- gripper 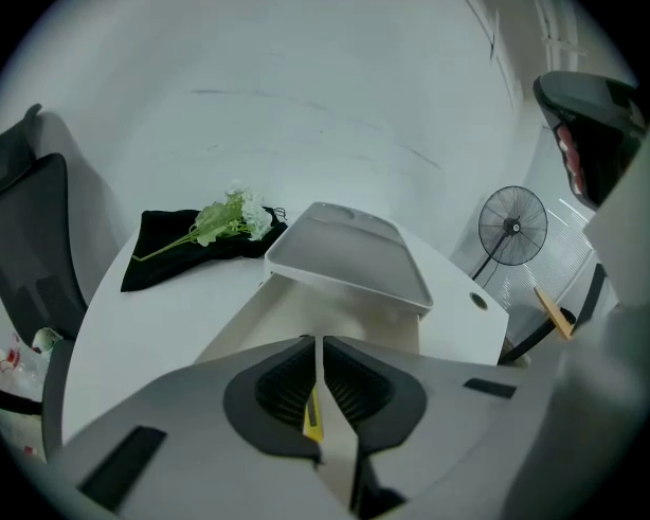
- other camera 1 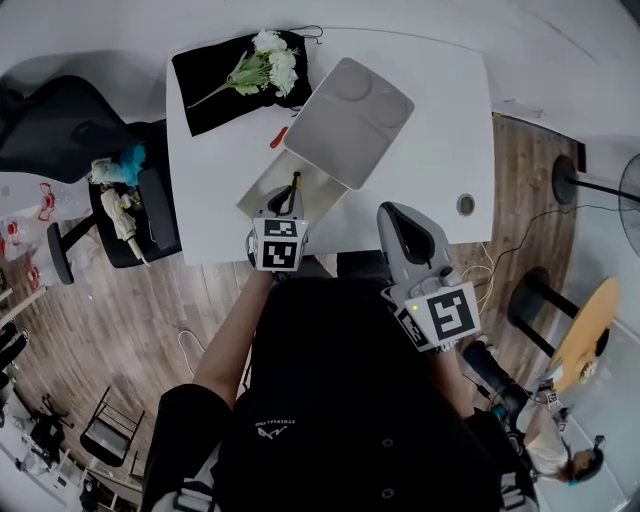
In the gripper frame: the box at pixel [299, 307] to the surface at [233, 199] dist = 246 mm
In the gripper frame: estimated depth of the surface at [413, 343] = 150 mm
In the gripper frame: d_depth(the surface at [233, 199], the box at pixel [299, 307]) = 74 mm
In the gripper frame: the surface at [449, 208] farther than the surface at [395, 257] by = 720 mm
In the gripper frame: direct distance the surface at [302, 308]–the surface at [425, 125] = 791 mm
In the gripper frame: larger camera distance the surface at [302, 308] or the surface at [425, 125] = the surface at [425, 125]
